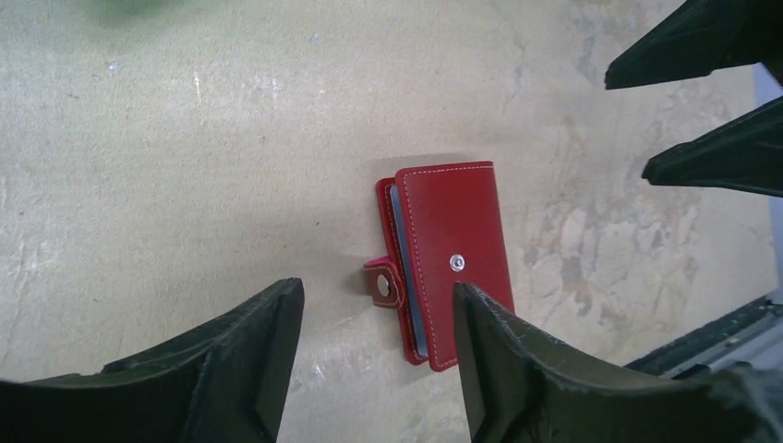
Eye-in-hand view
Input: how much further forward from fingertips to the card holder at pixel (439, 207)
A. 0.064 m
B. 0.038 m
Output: A.
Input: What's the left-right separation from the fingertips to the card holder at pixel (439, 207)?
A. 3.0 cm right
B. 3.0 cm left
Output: A.
